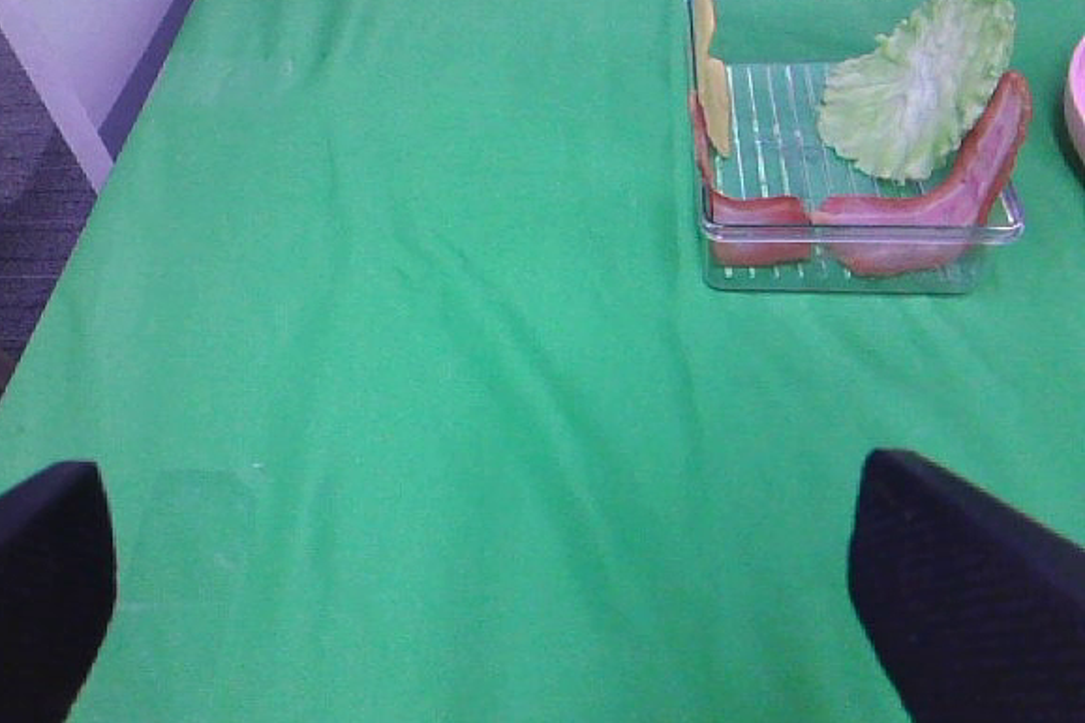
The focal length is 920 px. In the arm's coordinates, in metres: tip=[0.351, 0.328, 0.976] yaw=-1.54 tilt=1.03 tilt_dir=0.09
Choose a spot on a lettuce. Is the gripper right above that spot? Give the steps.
Lettuce: at (903, 102)
Spot straight below the gripper: below the image
Gap right in the image: about 0.203 m
Gap up in the image: about 0.316 m
Image right, in the arm's axes = (cos(yaw), sin(yaw)) = (cos(-1.54), sin(-1.54)) = (0.031, -1.000)
Image up, in the arm's axes = (-sin(yaw), cos(yaw)) = (1.000, 0.031)
Move = gap right * image right + gap up * image up = 0.203 * (0.031, -1.000) + 0.316 * (1.000, 0.031) = (0.322, -0.193) m
New position = tip + move = (0.351, 0.328) + (0.322, -0.193) = (0.673, 0.135) m
Distance to move = sqrt(0.322^2 + (-0.193)^2) = 0.375 m
Lined up (within 0.02 m)? 0.375 >= 0.02, so no
